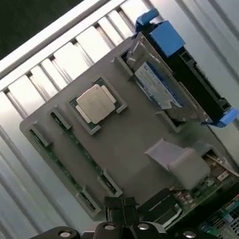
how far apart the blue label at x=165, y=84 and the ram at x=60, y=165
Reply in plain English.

The direct distance between the blue label at x=165, y=84 and the ram at x=60, y=165 works out to 184mm.

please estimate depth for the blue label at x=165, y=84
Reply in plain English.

The camera sees the blue label at x=165, y=84 at a depth of 261mm.

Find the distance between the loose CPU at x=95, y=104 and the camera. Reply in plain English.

The camera's distance to the loose CPU at x=95, y=104 comes out to 358mm.

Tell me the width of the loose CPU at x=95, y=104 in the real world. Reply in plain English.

From the image, the width of the loose CPU at x=95, y=104 is estimated at 47mm.

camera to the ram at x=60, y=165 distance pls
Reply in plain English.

The ram at x=60, y=165 lies at roughly 357mm from the camera.

